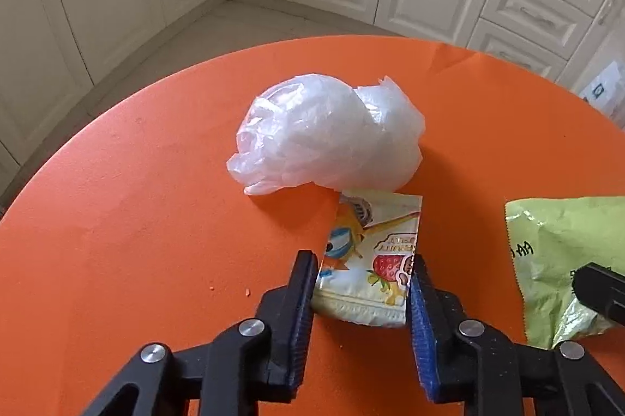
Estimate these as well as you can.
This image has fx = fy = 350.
Which direction, right or left, would you tug the green packet at [554, 238] to get it farther from the middle of the image?
=> Right.
If you rotated the image a half turn, which side of the green packet at [554, 238] would the small cartoon snack packet at [364, 280] be on, left or right?
=> Right.
